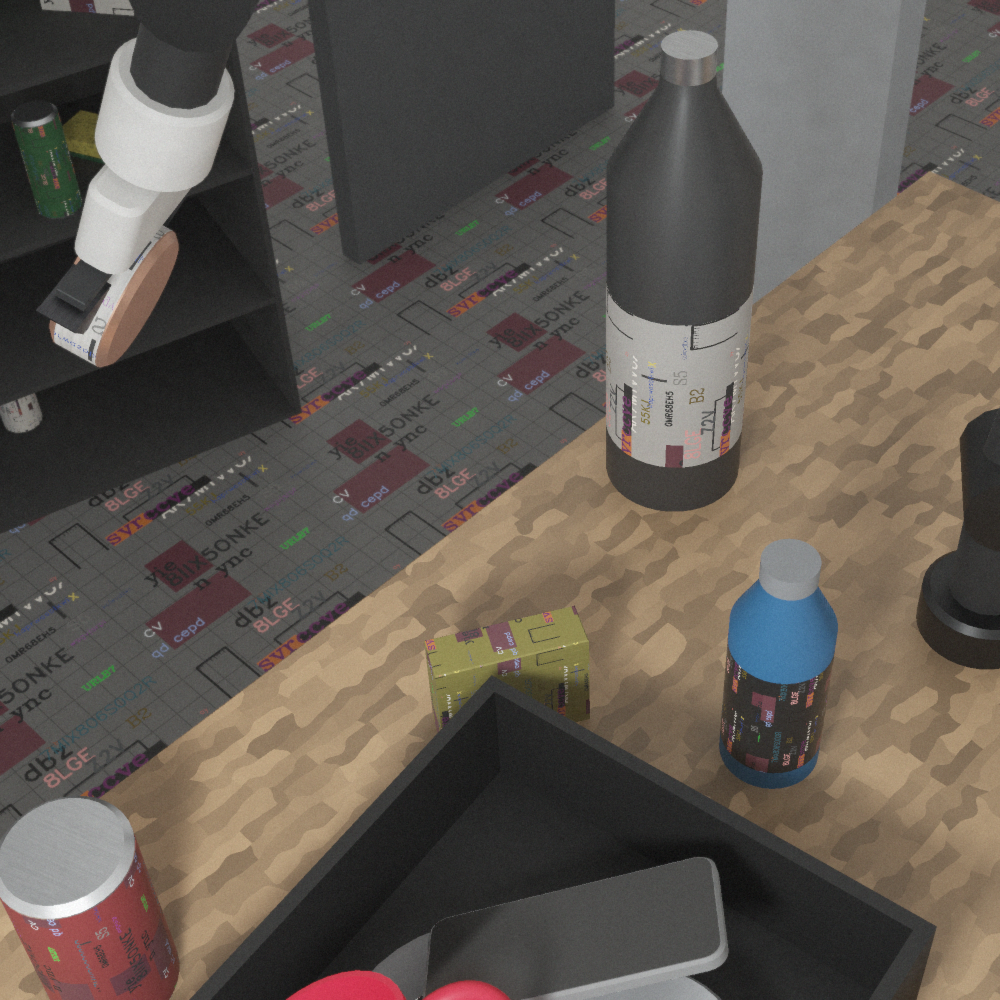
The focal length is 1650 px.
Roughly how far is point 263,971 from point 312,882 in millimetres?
47

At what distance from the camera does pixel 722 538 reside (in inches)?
41.23

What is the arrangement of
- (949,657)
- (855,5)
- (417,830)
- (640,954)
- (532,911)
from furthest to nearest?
1. (855,5)
2. (949,657)
3. (417,830)
4. (532,911)
5. (640,954)

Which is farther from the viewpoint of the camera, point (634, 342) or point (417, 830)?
point (634, 342)

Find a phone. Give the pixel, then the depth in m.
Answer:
(588, 936), 0.774 m

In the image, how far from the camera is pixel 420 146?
2.510m

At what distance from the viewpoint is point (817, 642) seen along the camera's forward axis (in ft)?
2.740

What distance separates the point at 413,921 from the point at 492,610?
0.718ft

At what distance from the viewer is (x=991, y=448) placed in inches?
34.48

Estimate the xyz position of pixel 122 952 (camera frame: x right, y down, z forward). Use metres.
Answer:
(-0.179, 0.214, 0.780)

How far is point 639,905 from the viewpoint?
2.559 ft

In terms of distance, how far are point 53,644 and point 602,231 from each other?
1.078m

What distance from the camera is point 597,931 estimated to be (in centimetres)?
77.4

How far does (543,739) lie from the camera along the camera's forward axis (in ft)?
2.866

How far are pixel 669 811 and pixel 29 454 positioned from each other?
1.621 meters

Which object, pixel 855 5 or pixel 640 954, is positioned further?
pixel 855 5

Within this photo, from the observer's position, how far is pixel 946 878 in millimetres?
869

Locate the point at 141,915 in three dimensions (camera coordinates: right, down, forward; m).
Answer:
(-0.170, 0.197, 0.782)

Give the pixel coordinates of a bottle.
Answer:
[679, 286]
